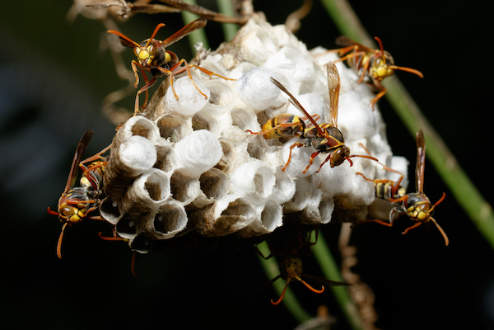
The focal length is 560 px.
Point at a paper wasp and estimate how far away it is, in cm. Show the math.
Pixel: (316, 133)
Edges: (272, 82), (352, 164)
Size in the image = sqrt((352 - 272)**2 + (164 - 82)**2) = 115 px
Real size ~ 1.8 cm
Distance from the camera = focal length * real size / size in the image = 560 * 1.8 / 115 = 8.8 cm
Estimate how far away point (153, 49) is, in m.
0.085
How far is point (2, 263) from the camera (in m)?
0.123
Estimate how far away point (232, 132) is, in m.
0.088
